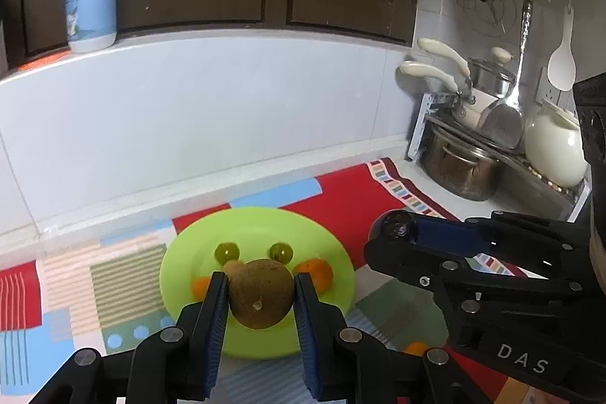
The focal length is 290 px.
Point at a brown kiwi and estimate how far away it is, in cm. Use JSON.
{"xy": [261, 293], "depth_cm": 10.3}
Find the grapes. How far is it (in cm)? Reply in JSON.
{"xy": [228, 251], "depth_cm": 32.4}
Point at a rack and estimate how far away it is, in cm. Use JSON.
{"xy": [497, 150], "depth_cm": 39.8}
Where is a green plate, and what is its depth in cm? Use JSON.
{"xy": [188, 250], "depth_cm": 33.6}
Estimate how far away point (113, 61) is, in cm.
25.1
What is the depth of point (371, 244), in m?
0.131
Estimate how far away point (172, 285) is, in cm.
29.1
